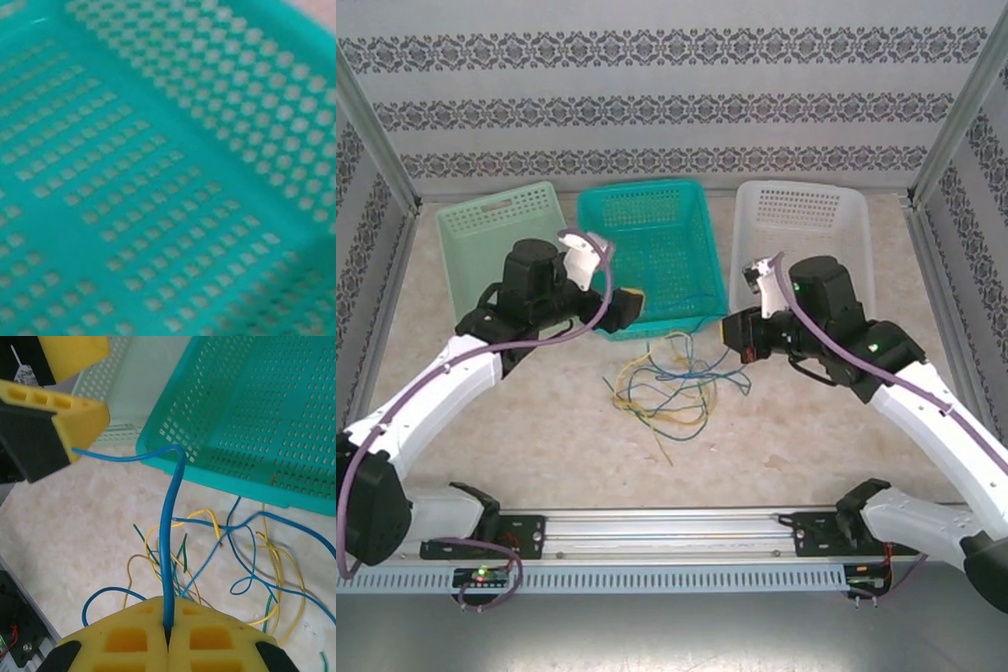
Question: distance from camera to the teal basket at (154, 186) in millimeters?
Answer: 382

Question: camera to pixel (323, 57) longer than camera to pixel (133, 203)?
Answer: no

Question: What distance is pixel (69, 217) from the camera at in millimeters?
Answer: 371

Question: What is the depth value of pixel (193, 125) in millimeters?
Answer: 399

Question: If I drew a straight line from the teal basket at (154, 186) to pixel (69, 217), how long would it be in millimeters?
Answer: 49

